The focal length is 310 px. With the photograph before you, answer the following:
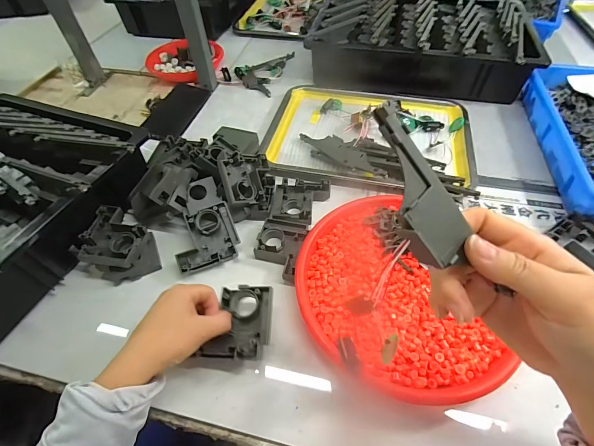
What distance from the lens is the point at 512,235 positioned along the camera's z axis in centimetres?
18.2

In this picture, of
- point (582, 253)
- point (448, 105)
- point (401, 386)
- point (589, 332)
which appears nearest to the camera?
point (589, 332)

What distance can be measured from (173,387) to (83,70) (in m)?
0.79

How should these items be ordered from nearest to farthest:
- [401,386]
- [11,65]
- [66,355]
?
1. [401,386]
2. [66,355]
3. [11,65]

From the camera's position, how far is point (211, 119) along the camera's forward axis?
0.63m

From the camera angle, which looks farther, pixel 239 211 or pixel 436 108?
pixel 436 108

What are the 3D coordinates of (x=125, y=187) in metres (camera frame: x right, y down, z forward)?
(-0.244, -0.051, 0.444)

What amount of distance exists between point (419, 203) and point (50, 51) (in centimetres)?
146.3

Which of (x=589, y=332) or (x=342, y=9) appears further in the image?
(x=342, y=9)

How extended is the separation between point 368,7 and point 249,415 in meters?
0.79

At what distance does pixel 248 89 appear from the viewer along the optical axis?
27.29 inches

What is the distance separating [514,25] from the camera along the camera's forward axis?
0.60 metres

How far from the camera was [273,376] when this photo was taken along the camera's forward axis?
1.084ft

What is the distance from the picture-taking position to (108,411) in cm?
24.1

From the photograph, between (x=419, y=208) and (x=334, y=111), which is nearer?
(x=419, y=208)

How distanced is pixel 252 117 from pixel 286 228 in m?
0.30

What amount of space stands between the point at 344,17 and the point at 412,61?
0.18 metres

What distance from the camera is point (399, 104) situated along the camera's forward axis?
2.029 ft

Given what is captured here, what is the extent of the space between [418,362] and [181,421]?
24.8 cm

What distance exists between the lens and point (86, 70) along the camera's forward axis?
740mm

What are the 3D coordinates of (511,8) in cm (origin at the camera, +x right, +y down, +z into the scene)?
(45.7, -45.6, 66.5)

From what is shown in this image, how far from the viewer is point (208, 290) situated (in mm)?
341

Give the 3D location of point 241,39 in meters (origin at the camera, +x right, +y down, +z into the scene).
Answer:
(-0.154, -0.510, 0.868)
